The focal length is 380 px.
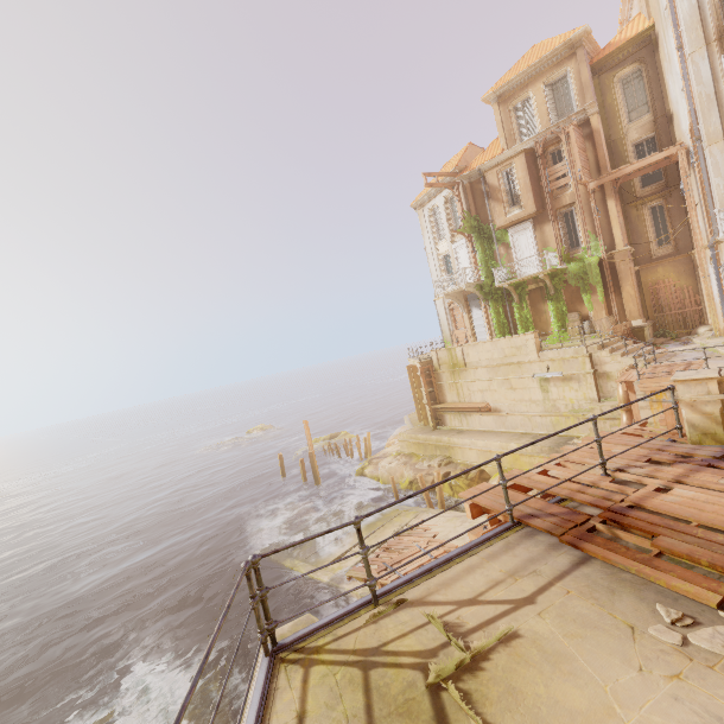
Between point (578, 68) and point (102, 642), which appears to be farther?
point (578, 68)

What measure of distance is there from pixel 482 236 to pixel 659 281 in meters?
11.0

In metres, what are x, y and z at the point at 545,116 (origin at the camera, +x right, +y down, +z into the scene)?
(11.28, -15.04, 23.25)

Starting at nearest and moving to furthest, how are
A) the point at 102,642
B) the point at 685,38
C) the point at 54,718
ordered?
the point at 54,718, the point at 685,38, the point at 102,642

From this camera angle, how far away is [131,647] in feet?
55.6

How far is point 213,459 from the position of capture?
181 ft

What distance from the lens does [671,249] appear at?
851 inches

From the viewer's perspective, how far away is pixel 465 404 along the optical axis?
25.1 meters

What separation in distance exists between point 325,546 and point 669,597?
741 inches

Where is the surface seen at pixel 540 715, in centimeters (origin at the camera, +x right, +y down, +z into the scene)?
(128, 252, 270)

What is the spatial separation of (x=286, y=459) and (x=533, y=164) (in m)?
37.6

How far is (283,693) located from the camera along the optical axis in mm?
3383

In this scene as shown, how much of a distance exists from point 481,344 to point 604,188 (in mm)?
11154

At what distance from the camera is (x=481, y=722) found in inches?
107

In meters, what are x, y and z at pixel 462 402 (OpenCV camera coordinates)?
(6.81, 2.80, 25.65)

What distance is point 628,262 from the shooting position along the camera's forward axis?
841 inches

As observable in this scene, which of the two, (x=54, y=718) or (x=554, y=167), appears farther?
(x=554, y=167)

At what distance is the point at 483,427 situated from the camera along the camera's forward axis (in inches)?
961

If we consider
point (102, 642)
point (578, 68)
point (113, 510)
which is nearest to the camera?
point (102, 642)

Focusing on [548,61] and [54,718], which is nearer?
[54,718]

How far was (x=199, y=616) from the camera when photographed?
59.2ft

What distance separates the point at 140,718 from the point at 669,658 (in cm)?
1629

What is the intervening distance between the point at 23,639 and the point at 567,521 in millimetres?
27701
